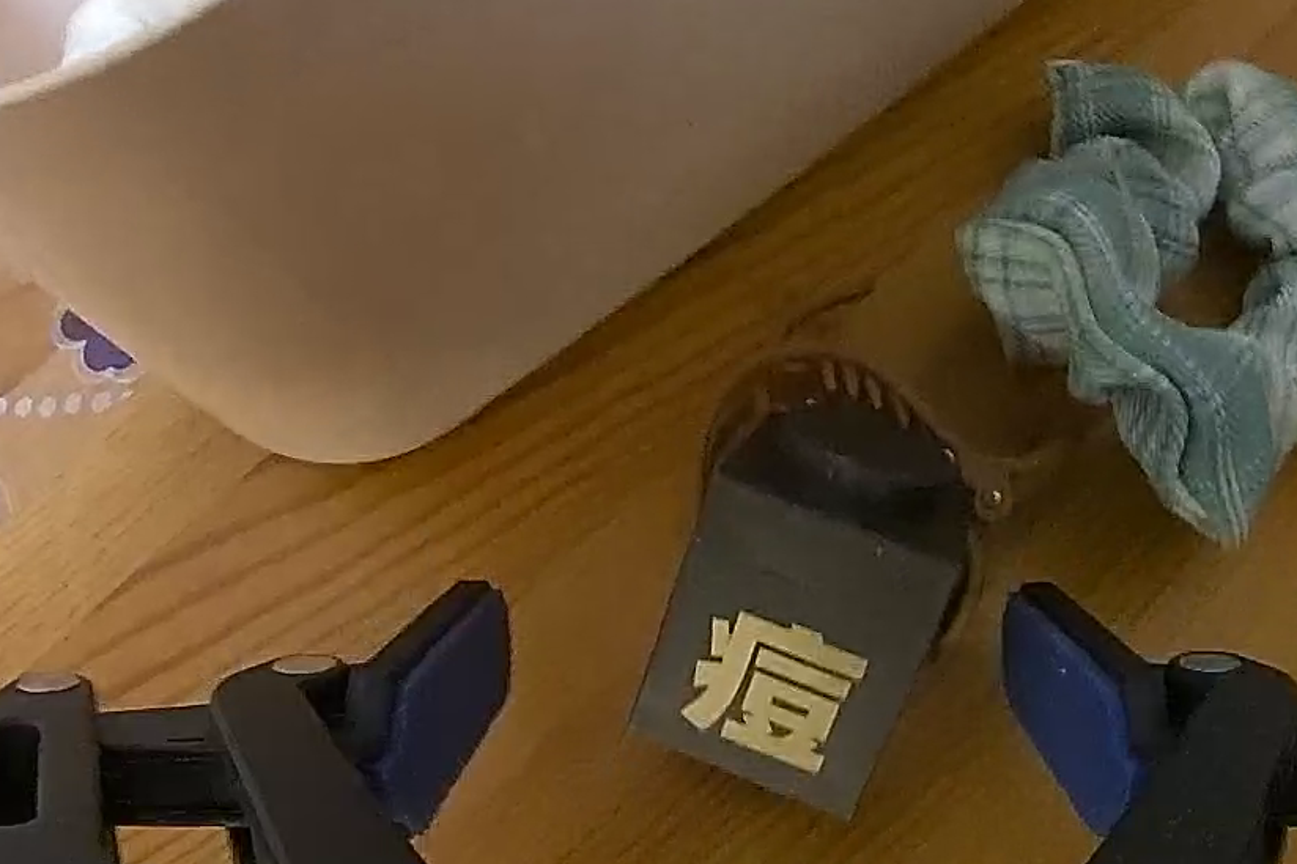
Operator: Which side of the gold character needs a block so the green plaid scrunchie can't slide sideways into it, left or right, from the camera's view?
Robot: right
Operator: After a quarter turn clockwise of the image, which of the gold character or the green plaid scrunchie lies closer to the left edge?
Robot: the gold character
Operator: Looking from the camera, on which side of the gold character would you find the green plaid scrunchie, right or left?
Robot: right
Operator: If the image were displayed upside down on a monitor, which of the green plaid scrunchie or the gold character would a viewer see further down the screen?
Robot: the green plaid scrunchie
